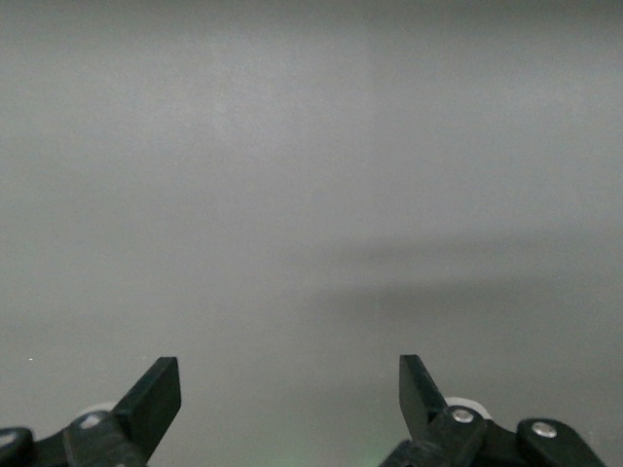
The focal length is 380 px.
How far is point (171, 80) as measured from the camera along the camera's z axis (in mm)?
524

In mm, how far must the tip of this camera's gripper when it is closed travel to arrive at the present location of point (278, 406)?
509

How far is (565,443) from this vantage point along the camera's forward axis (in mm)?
92

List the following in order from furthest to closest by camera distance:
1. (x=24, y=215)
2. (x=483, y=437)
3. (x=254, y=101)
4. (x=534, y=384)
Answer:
(x=534, y=384) > (x=24, y=215) > (x=254, y=101) > (x=483, y=437)

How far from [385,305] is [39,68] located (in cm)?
60.5

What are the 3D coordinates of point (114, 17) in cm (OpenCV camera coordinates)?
(-27.2, -30.1, 50.9)

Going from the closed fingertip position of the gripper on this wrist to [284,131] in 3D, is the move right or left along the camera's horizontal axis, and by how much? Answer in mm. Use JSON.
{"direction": "left", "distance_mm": 32}

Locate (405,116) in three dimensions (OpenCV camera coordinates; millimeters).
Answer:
(128, -171, 529)

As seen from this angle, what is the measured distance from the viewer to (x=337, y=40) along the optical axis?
20.10 inches

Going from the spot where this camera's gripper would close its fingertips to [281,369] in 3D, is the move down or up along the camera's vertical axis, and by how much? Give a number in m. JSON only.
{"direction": "down", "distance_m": 0.150}

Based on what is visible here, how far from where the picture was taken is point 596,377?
0.604 meters

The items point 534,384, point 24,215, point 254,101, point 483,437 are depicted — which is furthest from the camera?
point 534,384

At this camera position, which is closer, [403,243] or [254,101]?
[254,101]

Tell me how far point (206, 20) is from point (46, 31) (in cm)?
22.2

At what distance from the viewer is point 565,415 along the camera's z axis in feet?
2.029

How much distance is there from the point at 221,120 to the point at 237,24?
128mm

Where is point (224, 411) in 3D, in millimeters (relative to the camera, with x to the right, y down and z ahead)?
(-150, 289, 625)

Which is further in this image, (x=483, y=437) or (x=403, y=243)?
(x=403, y=243)

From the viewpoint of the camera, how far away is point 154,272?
0.580m

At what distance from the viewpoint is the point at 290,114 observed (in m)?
0.531

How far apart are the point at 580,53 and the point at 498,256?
11.68 inches

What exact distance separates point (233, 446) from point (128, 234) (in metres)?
0.393

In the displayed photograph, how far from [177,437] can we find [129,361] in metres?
0.156

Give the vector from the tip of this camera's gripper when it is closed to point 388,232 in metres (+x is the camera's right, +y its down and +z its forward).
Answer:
(0.121, -0.071, 0.397)

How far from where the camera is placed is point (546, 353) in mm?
597

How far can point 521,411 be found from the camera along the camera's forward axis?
0.617 metres

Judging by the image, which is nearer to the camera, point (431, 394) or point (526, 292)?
point (431, 394)
